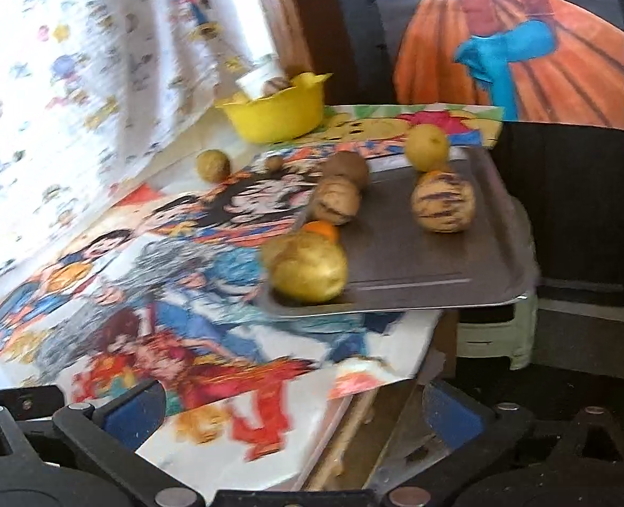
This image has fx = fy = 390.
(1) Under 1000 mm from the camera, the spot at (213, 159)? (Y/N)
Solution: Y
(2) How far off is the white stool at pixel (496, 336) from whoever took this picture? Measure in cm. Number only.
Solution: 85.9
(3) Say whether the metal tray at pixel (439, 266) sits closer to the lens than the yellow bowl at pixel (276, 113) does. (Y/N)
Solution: Y
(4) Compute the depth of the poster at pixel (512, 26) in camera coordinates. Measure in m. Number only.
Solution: 0.710
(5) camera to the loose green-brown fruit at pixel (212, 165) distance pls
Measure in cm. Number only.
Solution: 56.9
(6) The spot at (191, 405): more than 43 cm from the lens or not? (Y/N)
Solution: N
